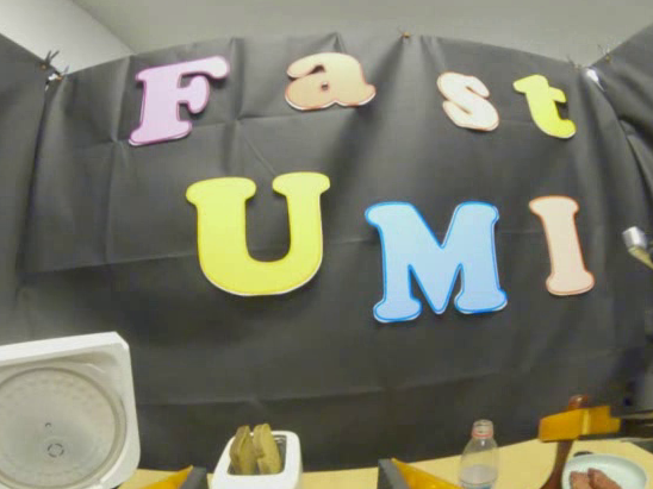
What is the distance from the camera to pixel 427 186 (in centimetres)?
97.2

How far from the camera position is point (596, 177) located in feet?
2.950

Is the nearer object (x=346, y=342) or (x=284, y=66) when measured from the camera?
(x=346, y=342)

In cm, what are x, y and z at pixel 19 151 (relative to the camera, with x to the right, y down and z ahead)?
(-89.1, -37.3, 83.9)

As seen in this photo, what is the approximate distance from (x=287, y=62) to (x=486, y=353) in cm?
109.4

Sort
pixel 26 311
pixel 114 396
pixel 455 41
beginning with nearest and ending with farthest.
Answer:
1. pixel 114 396
2. pixel 26 311
3. pixel 455 41

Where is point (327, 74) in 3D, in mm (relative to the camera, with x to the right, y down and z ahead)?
(15, -582, 1035)

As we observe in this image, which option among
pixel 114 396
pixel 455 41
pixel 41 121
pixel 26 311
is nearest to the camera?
pixel 114 396

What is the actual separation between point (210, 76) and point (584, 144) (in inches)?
44.58

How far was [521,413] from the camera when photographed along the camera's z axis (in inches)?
32.99

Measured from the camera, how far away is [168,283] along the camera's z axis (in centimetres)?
86.7

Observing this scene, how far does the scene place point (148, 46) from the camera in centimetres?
206.7

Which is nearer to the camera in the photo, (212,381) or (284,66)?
(212,381)

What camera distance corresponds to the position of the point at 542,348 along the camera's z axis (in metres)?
0.863

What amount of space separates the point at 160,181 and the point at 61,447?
0.771 meters

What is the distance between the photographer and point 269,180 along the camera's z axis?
95.4cm

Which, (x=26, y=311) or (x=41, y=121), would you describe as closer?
(x=26, y=311)

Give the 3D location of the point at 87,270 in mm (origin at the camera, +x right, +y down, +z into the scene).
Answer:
(-617, 55, 847)

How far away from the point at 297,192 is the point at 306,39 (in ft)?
2.046

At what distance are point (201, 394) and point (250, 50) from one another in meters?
1.147

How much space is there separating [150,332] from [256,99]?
30.47 inches

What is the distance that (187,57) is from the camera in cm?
102.8

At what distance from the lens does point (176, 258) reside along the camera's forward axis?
883 mm
